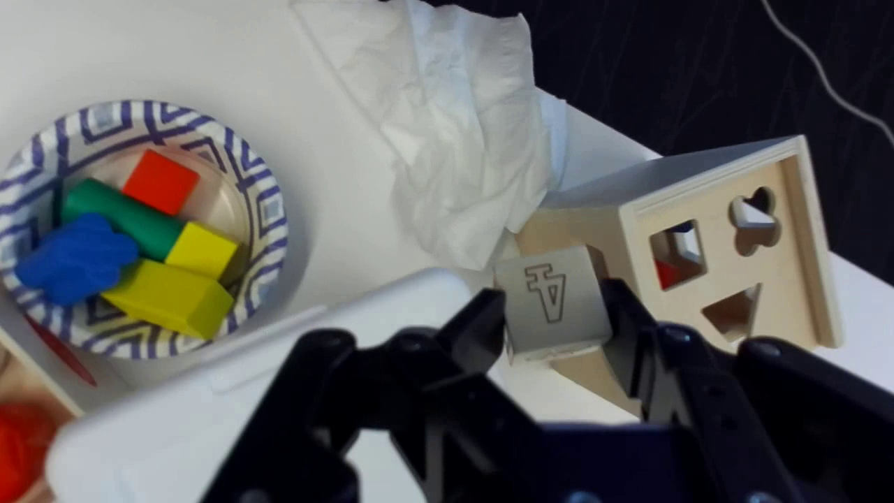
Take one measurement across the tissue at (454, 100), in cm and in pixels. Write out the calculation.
Real size ≈ 12.8 cm
Edges: (383, 137), (532, 62)
Apparent size = √((532 - 383)² + (137 - 62)²) = 167 px
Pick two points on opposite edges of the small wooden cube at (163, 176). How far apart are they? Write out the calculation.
Real size ≈ 3.1 cm
Edges: (150, 205), (172, 160)
Apparent size = √((172 - 150)² + (205 - 160)²) = 50 px
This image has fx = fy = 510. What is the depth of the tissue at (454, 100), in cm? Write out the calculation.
Depth = focal length · real size / apparent size = 510 · 12.8 / 167 = 39.1 cm
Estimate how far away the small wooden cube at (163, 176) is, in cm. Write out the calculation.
Depth = focal length · real size / apparent size = 510 · 3.1 / 50 = 31.6 cm
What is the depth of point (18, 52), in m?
0.312
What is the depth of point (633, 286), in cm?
28.8
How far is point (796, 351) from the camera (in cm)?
11.8
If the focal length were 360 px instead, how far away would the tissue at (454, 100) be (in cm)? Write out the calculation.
Depth = focal length · real size / apparent size = 360 · 12.8 / 167 = 27.6 cm
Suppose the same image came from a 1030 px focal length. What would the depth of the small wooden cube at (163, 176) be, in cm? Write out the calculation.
Depth = focal length · real size / apparent size = 1030 · 3.1 / 50 = 63.9 cm
